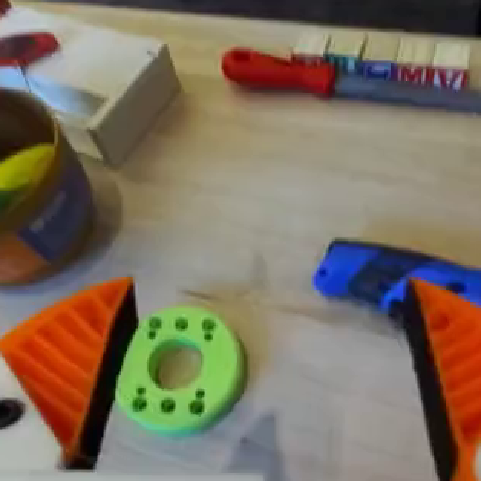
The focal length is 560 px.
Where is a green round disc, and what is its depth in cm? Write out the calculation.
Location: (183, 409)
Endpoints: (165, 433), (202, 309)
Span in the image = sqrt((202 - 165)^2 + (433 - 309)^2) = 129 px
Real span: about 8.6 cm
Distance = focal length * real span / span in the image = 560 * 8.6 / 129 = 37.3 cm
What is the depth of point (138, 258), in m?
0.445
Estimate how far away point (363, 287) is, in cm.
37.5
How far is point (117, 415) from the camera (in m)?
0.383
